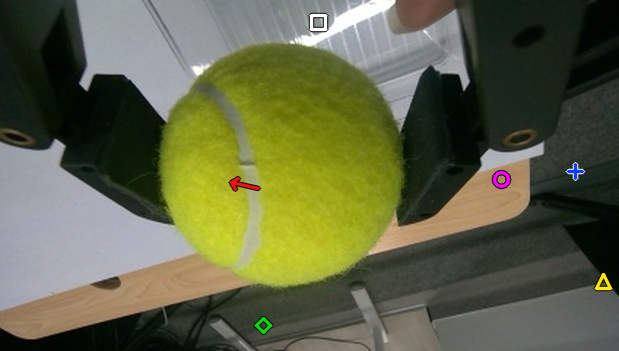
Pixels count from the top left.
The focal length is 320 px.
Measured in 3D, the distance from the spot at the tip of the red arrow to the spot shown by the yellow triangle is 2066 mm.
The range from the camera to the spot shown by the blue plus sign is 1146 mm.
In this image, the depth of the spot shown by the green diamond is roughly 1785 mm.
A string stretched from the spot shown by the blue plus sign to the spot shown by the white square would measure 1341 mm.
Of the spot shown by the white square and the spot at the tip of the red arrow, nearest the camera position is the spot at the tip of the red arrow.
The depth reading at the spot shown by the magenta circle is 337 mm.
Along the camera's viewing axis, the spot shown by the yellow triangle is 1495 mm out.
